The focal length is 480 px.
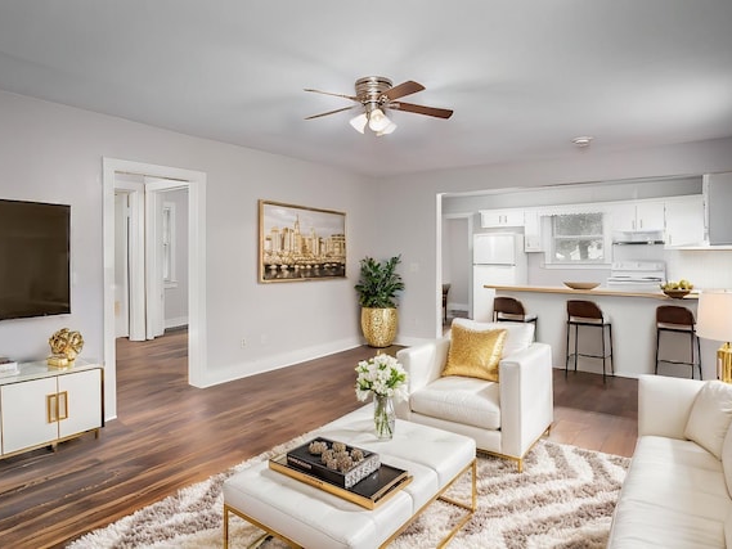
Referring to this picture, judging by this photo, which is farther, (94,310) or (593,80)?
(94,310)

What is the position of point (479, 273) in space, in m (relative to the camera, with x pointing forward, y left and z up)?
(9.07, -2.13, 0.02)

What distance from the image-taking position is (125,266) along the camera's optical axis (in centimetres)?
762

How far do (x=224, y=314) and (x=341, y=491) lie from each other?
348 centimetres

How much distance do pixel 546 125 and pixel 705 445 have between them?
2939 millimetres

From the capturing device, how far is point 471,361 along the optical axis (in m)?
3.46

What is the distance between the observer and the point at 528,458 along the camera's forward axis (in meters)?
3.12

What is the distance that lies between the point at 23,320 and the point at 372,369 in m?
2.74

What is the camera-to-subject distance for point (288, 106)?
12.2ft

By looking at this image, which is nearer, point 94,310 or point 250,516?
point 250,516

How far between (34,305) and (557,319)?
5240 mm

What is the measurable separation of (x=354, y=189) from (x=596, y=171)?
10.1 ft

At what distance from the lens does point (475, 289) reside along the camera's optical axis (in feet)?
30.1

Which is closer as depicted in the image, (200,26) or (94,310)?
(200,26)

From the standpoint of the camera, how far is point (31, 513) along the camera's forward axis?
8.09 ft

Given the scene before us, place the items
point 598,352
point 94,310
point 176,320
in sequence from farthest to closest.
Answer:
point 176,320
point 598,352
point 94,310

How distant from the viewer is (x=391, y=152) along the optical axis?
17.8 ft

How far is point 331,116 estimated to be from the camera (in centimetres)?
401

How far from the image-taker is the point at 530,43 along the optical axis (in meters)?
2.65

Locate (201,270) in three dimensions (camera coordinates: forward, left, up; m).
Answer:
(4.79, 1.67, 0.04)

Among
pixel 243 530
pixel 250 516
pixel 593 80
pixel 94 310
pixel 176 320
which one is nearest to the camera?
pixel 250 516

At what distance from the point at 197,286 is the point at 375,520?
3.59m

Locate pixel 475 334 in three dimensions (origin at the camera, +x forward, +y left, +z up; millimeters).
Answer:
(3538, -804, -446)
